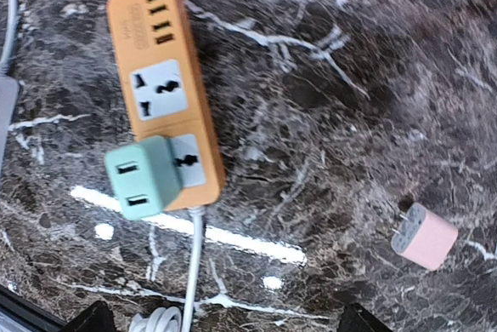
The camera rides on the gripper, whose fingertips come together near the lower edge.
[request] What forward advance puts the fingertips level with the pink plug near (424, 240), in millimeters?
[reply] 82 millimeters
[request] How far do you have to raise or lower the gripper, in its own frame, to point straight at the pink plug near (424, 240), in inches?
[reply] down by 1.5 inches
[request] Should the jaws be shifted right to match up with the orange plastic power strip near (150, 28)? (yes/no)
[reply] no
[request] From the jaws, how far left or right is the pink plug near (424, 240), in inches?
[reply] right by 5.9 inches
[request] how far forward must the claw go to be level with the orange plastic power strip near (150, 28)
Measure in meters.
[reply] 0.133 meters
